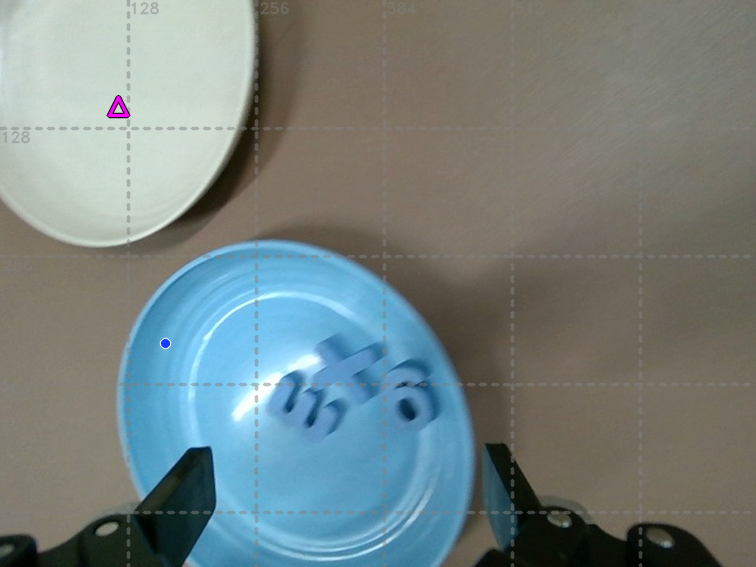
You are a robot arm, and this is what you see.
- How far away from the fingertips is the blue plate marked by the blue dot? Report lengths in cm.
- 15.1 centimetres
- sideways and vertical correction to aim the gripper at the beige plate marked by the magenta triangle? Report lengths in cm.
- 14.1 centimetres left, then 15.2 centimetres up
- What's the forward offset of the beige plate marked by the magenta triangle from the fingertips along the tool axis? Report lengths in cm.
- 12.1 centimetres
